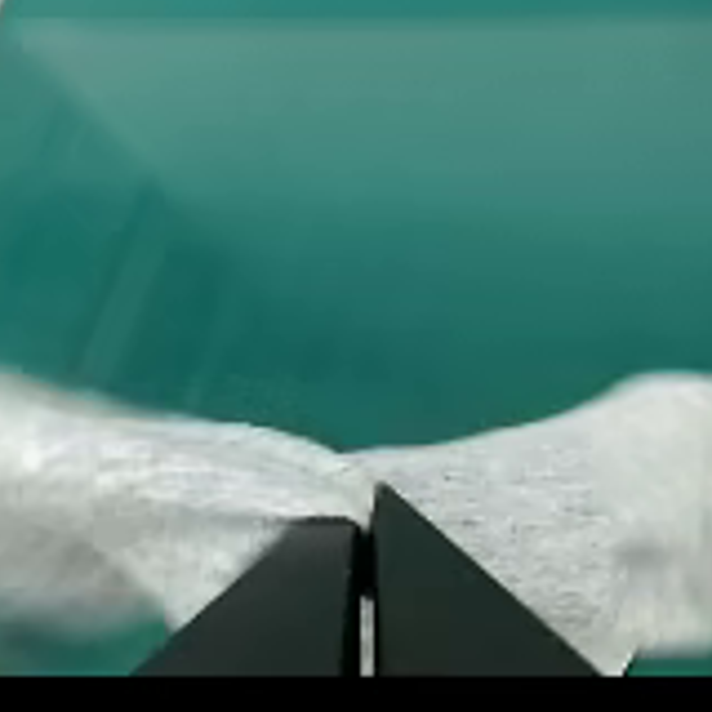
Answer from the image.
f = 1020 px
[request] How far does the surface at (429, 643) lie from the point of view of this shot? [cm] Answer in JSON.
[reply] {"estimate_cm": 11.2}
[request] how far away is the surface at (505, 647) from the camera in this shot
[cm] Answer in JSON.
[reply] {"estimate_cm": 10.9}
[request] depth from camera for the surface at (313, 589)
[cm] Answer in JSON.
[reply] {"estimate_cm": 12.5}
